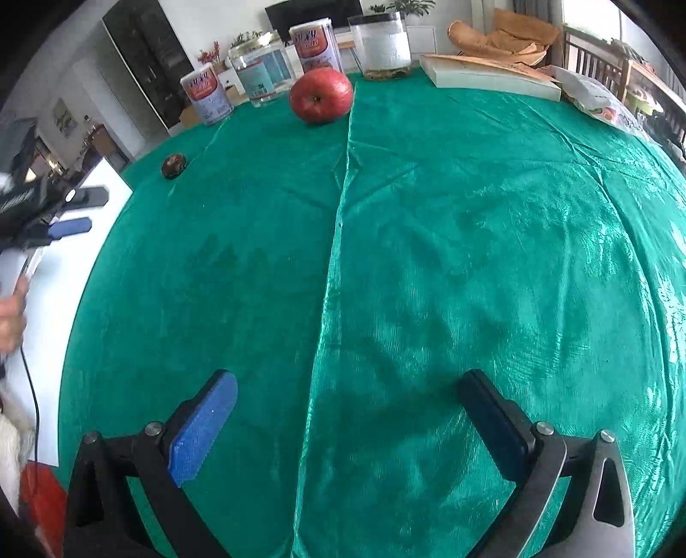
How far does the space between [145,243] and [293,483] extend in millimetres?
286

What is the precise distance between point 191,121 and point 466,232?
10.241ft

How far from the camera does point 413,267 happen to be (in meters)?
0.144

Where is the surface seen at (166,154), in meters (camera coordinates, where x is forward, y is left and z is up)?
(0.377, 0.356, 0.280)

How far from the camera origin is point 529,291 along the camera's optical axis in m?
0.121

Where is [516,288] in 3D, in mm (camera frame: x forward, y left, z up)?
(124, -93, 4)

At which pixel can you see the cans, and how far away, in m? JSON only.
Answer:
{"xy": [206, 93], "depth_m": 0.311}

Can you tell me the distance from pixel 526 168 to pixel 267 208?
0.217 meters

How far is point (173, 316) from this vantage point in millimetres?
171

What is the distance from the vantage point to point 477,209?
0.501 ft

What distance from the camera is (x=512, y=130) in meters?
0.190

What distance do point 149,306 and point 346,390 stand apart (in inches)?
7.36

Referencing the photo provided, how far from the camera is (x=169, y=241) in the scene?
0.717 feet

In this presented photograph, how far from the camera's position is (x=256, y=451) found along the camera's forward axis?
0.115 metres

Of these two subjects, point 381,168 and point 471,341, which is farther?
point 381,168

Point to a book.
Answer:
(489, 77)

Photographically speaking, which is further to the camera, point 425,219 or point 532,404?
point 425,219

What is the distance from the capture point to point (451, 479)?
91mm

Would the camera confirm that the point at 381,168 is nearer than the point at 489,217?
No
